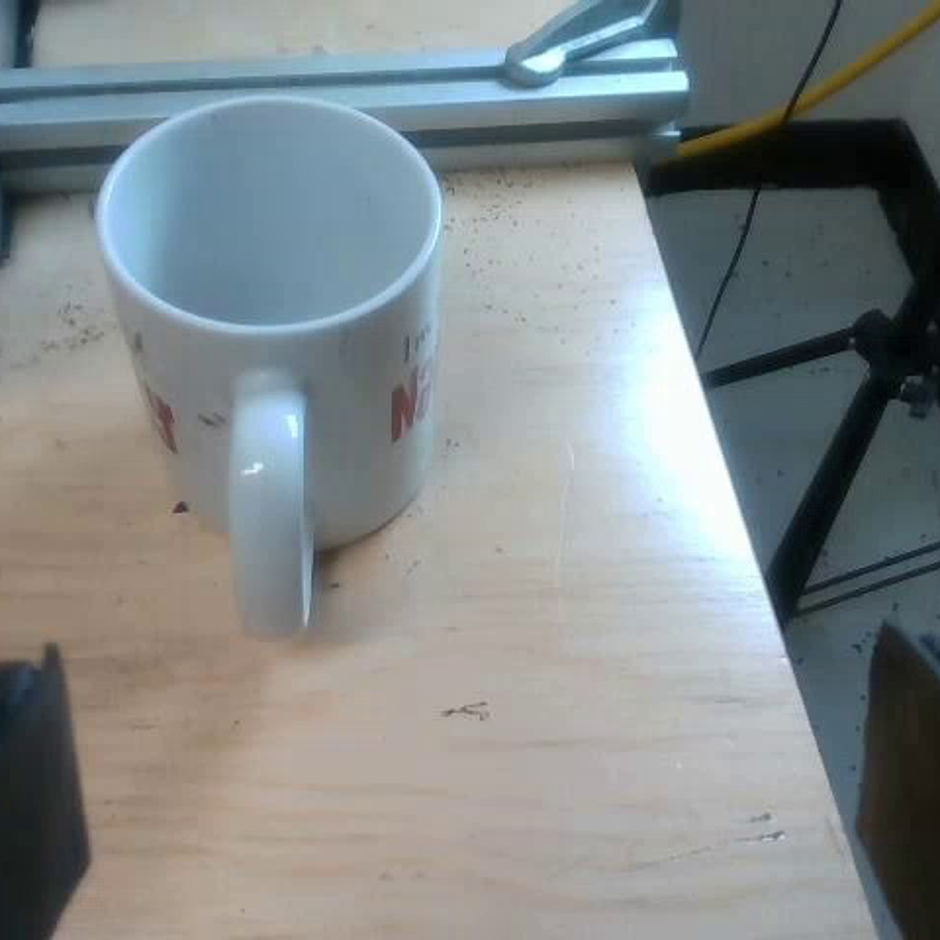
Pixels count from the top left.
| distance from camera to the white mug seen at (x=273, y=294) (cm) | 36 |
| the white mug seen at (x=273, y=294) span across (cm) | 8 |
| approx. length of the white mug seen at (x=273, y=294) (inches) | 5 |
